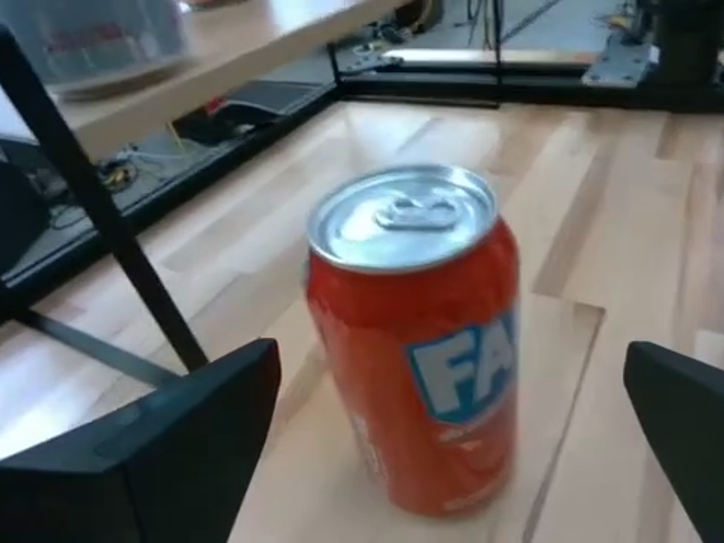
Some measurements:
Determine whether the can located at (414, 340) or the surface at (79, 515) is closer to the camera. surface at (79, 515)
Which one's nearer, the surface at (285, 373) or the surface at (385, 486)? surface at (385, 486)
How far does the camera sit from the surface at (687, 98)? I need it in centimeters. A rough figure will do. 41
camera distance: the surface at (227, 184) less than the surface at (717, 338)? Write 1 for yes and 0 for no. 0
